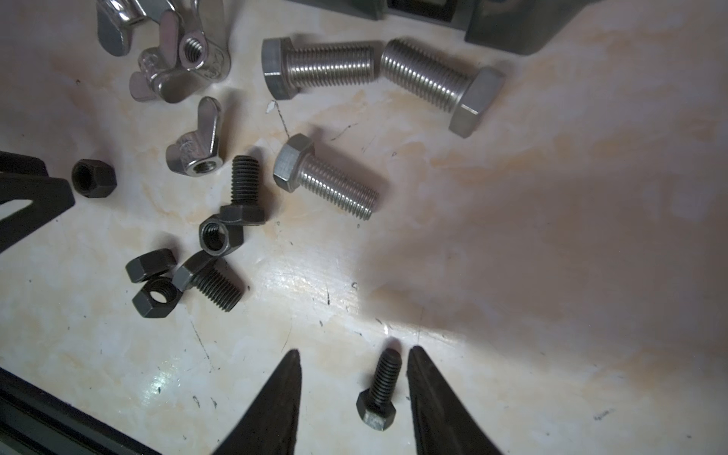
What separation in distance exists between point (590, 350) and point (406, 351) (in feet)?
0.277

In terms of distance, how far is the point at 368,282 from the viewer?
0.451 ft

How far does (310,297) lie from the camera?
5.74 inches

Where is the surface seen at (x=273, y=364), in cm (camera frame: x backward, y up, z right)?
(-15.5, -8.1, -5.0)

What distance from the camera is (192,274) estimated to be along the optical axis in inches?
5.37

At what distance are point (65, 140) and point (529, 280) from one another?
301 mm

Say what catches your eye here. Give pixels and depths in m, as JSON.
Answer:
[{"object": "short black screw", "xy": [380, 393], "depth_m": 0.130}]

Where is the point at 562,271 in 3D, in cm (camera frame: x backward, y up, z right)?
(-11.7, -2.2, 9.5)

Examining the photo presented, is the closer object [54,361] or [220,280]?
[220,280]

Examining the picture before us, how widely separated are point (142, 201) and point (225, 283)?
0.082 metres

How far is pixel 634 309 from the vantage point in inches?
4.44

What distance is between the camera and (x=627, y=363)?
115 millimetres

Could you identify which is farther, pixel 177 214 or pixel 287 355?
pixel 177 214

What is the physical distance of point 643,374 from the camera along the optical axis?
0.114 meters

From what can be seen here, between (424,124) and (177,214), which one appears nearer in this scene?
(424,124)

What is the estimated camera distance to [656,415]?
0.114 meters

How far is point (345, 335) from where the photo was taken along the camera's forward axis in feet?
0.470

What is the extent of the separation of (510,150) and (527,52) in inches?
1.47
